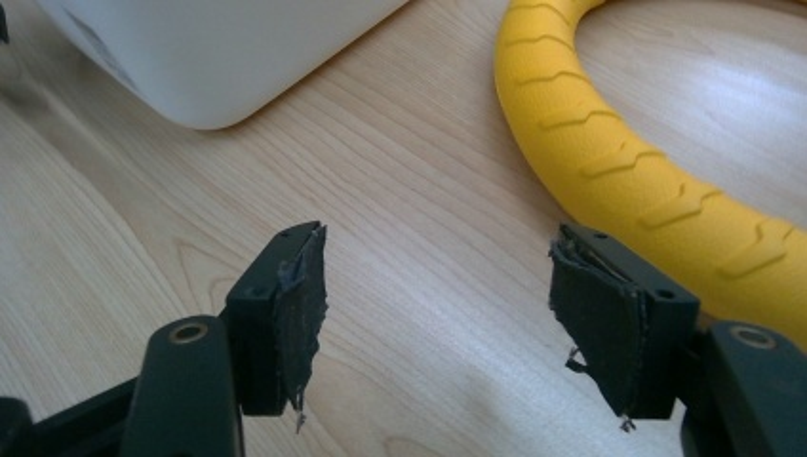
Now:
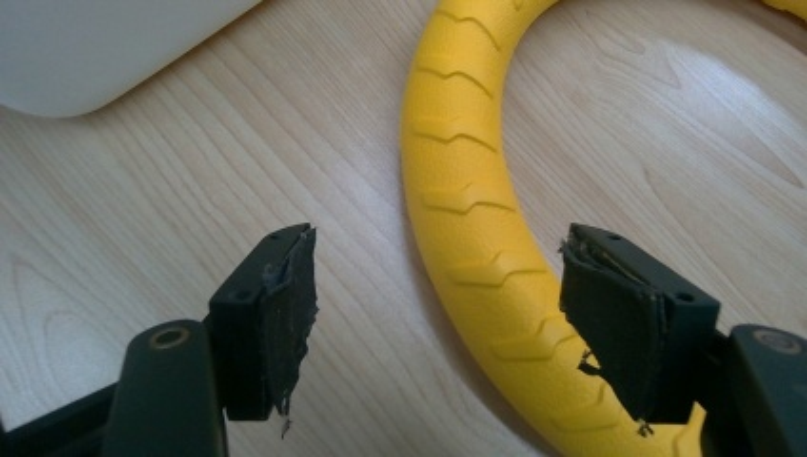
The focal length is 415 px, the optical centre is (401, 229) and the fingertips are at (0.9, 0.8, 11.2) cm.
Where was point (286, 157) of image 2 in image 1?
[399, 139]
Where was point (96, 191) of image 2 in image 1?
[241, 183]
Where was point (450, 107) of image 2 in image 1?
[545, 58]
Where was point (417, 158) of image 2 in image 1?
[526, 99]
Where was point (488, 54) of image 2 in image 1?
[561, 26]
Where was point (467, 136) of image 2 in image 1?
[567, 72]
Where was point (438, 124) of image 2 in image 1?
[540, 70]
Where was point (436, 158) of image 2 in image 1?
[545, 92]
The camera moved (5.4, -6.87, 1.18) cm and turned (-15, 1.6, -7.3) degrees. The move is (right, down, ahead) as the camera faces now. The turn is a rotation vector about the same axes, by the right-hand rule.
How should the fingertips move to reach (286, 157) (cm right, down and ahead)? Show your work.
In image 1: (399, 139)
Lens distortion: small
With the camera's turn undone = (399, 139) rotated by (15, -1.6, 7.3) degrees = (407, 15)
Disparity in y = 15 - 157 = -142 px
Pixels from centre = 15 - 229 = -214 px
Depth = (focal length × move down - pixels from centre × move ahead) / disparity = (415 × (-6.87) - (-214) × 1.18) / (-142) = (-2851.05 - (-252.52)) / (-142) = -2598.53 / (-142) = 18.3 cm
Right of the camera = (x - centre x) × depth / focal length = (286 - 401) × 18.3 / 415 = -5.1 cm
Down from the camera = (y - centre y) × depth / focal length = (157 - 229) × 18.3 / 415 = -3.2 cm
Offset = (right, down, depth) - fingertips = (-5.1, -3.2, 18.3) - (0.9, 0.8, 11.2) = (-6.0, -4.0, 7.1) cm
Between the fingers? no
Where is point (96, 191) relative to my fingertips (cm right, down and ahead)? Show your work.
In image 1: (241, 183)
Lens distortion: small
With the camera's turn undone = (241, 183) rotated by (15, -1.6, 7.3) degrees = (230, 43)
Disparity in y = 43 - 191 = -148 px
Pixels from centre = 43 - 229 = -186 px
Depth = (focal length × move down - pixels from centre × move ahead) / disparity = (415 × (-6.87) - (-186) × 1.18) / (-148) = (-2851.05 - (-219.48)) / (-148) = -2631.57 / (-148) = 17.8 cm
Right of the camera ≈ -13.3 cm
Down from the camera ≈ -1.7 cm
Offset = (right, down, depth) - fingertips = (-13.3, -1.7, 17.8) - (0.9, 0.8, 11.2) = (-14.2, -2.5, 6.6) cm
Between the fingers? no
